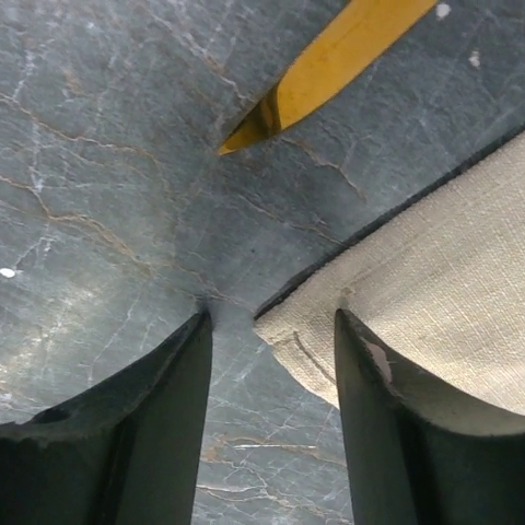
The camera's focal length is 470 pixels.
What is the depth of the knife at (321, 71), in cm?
10.3
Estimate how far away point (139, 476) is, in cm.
7.2
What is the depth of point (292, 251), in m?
0.136
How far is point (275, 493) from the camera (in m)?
0.214
